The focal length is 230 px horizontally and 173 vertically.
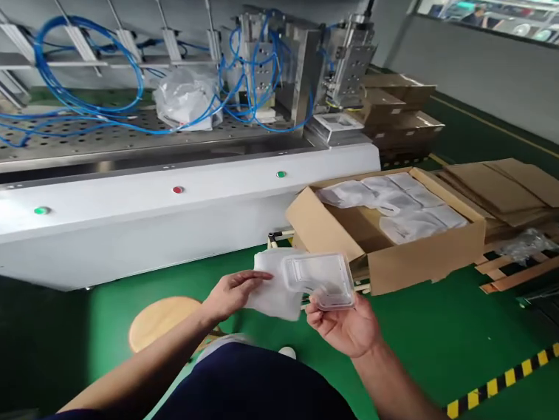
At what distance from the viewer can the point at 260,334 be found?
4.150 feet

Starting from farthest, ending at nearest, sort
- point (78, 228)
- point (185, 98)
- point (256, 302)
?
point (185, 98) > point (78, 228) > point (256, 302)

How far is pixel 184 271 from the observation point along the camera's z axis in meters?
1.56

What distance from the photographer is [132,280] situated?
1497mm

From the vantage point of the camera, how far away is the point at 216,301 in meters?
0.35

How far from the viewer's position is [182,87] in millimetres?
827

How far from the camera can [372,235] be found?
68.1 cm

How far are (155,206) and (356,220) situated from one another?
64.4 cm

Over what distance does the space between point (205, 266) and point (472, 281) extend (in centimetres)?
210.5

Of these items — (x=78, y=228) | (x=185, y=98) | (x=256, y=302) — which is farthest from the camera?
(x=185, y=98)

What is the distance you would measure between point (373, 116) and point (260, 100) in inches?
60.96

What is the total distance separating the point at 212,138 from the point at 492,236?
6.159 feet

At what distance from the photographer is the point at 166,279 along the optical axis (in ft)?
4.99

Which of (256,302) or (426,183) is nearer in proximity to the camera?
(256,302)

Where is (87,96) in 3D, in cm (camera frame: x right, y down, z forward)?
(-76.3, -59.4, 101.9)

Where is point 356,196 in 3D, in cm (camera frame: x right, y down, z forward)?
(26.5, -5.7, 79.0)

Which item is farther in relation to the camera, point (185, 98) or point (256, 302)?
point (185, 98)

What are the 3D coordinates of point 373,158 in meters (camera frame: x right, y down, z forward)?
(0.390, -0.280, 0.974)

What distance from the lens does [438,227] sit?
0.70 metres

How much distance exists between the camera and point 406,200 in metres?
0.81

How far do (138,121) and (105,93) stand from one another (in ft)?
0.97

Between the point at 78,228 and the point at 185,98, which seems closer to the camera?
the point at 78,228

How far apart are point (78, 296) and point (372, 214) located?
189.6cm
